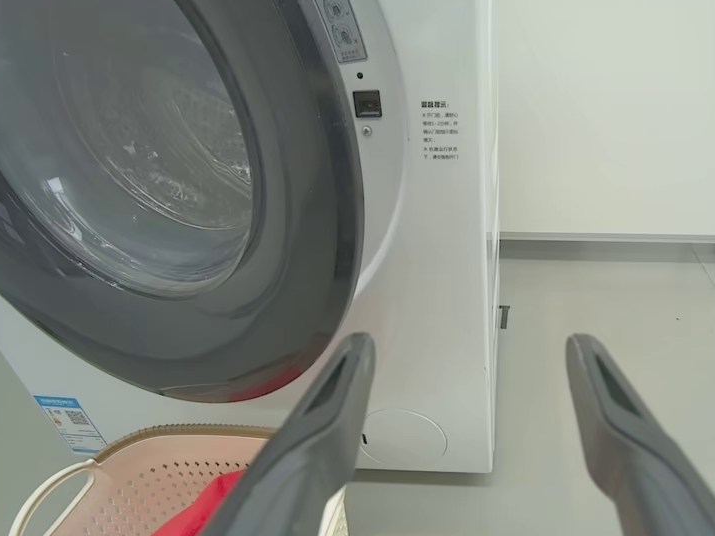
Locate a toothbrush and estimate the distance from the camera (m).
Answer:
There isn't a toothbrush in this view.
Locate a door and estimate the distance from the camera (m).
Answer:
(301, 193), 0.346 m
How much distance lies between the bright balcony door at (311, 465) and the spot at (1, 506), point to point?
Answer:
The camera can't see the bright balcony door from here.
